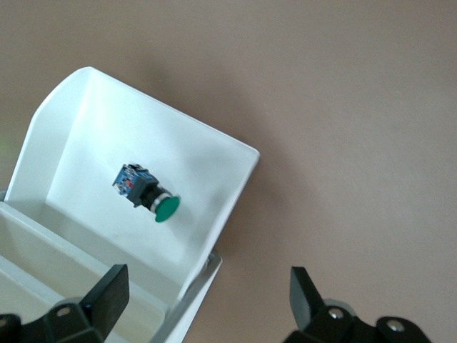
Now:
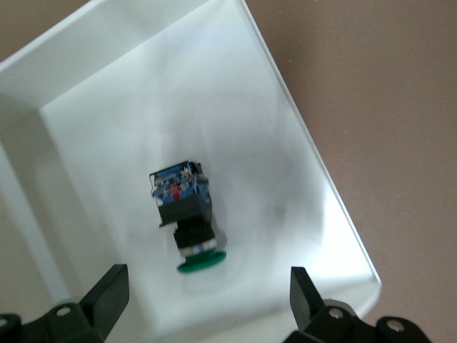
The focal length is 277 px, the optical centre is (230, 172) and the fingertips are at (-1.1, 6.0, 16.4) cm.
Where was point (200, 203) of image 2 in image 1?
[144, 180]
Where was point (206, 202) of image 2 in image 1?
[149, 178]
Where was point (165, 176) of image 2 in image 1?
[119, 180]
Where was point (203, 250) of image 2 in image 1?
[161, 199]
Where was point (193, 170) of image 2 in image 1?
[132, 167]
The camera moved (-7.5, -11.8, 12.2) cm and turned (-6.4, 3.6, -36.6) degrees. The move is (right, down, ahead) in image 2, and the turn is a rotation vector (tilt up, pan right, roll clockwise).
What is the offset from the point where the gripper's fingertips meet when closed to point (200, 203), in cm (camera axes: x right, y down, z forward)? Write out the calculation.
Same point in image 1: (144, 180)
Lens distortion: small
Without the rotation = (144, 180) rotated by (6.4, -3.6, 36.6) degrees = (147, 91)
Disparity in y = 91 - 203 = -112 px
Pixels from centre = 91 - 172 = -81 px
Depth = (focal length * move down - pixels from centre * move ahead) / disparity = (277 * (-11.8) - (-81) * 12.2) / (-112) = (-3268.6 - (-988.2)) / (-112) = -2280.4 / (-112) = 20.4 cm
Right of the camera = (x - centre x) * depth / focal length = (200 - 230) * 20.4 / 277 = -2.2 cm
Down from the camera = (y - centre y) * depth / focal length = (203 - 172) * 20.4 / 277 = 2.3 cm
From the fingertips = (right, down, depth) - fingertips = (-2.2, 2.3, 20.4) - (-1.1, 6.0, 16.4) = (-1.1, -3.7, 4.0) cm
If I closed now, would that point be between the fingertips? no
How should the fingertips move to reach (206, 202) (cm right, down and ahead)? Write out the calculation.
Same point in image 1: (149, 178)
Lens distortion: small
Without the rotation = (149, 178) rotated by (6.4, -3.6, 36.6) degrees = (152, 92)
Disparity in y = 92 - 202 = -110 px
Pixels from centre = 92 - 172 = -80 px
Depth = (focal length * move down - pixels from centre * move ahead) / disparity = (277 * (-11.8) - (-80) * 12.2) / (-110) = (-3268.6 - (-976)) / (-110) = -2292.6 / (-110) = 20.8 cm
Right of the camera = (x - centre x) * depth / focal length = (206 - 230) * 20.8 / 277 = -1.8 cm
Down from the camera = (y - centre y) * depth / focal length = (202 - 172) * 20.8 / 277 = 2.3 cm
From the fingertips = (right, down, depth) - fingertips = (-1.8, 2.3, 20.8) - (-1.1, 6.0, 16.4) = (-0.7, -3.7, 4.4) cm
If I closed now, would that point be between the fingertips? no
